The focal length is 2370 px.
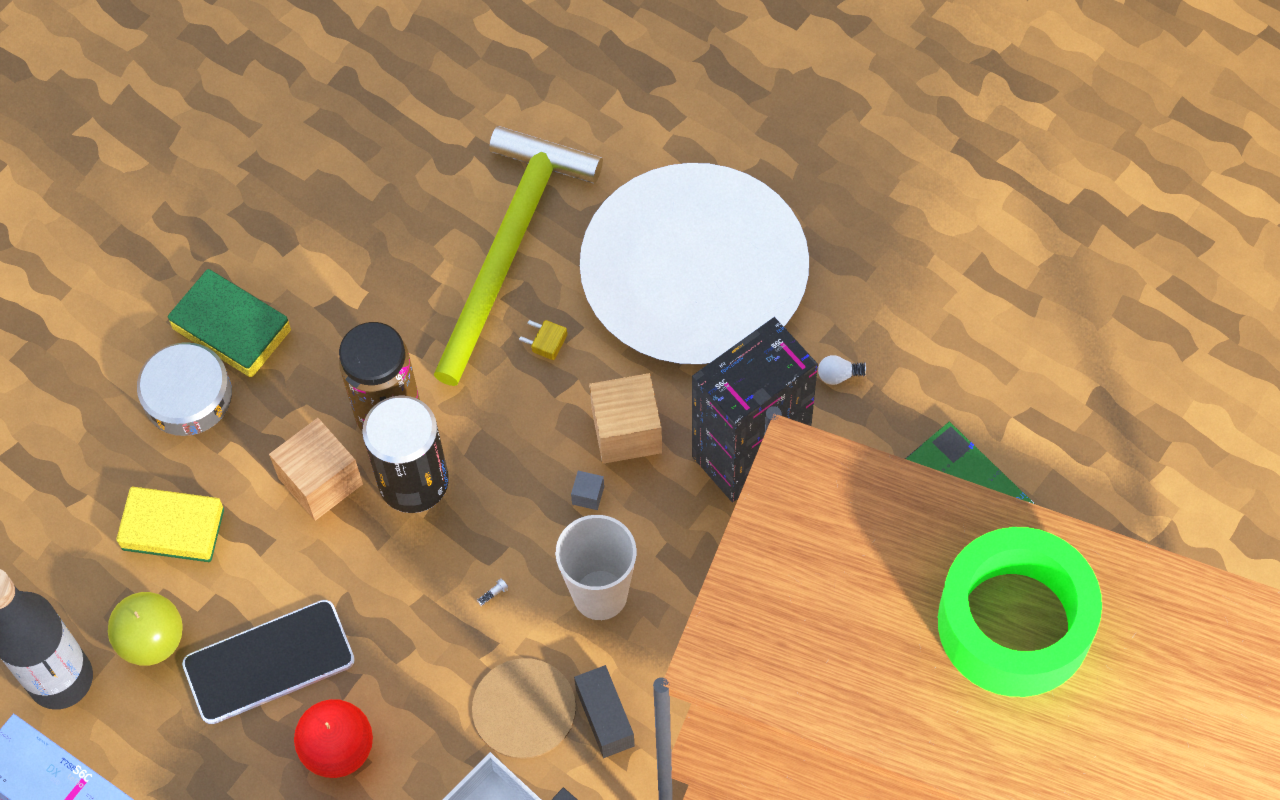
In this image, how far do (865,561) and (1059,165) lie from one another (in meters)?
0.766

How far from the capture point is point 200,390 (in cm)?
221.9

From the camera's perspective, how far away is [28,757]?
70.20 inches

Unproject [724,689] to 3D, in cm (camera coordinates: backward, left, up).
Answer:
(-167.3, -6.0, -20.4)

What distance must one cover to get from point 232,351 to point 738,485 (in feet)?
1.633

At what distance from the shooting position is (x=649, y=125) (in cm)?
237.5

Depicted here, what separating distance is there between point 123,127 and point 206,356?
30.0 cm

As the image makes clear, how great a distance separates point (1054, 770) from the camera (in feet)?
5.388

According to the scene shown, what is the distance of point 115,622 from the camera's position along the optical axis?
2.100 m

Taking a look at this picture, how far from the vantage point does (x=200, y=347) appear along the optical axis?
2.238 m

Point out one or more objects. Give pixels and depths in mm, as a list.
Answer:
- hammer [510,234]: 2296 mm
- block [604,711]: 2074 mm

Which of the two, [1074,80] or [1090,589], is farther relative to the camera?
[1074,80]

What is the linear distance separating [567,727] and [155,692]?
1.222ft

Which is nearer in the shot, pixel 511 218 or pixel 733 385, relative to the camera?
pixel 733 385

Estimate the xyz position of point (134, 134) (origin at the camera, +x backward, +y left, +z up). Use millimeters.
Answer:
(-2383, 508, 267)

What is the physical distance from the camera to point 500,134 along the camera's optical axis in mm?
2343

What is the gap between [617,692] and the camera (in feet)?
6.954

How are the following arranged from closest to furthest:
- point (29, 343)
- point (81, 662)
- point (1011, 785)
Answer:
1. point (1011, 785)
2. point (81, 662)
3. point (29, 343)
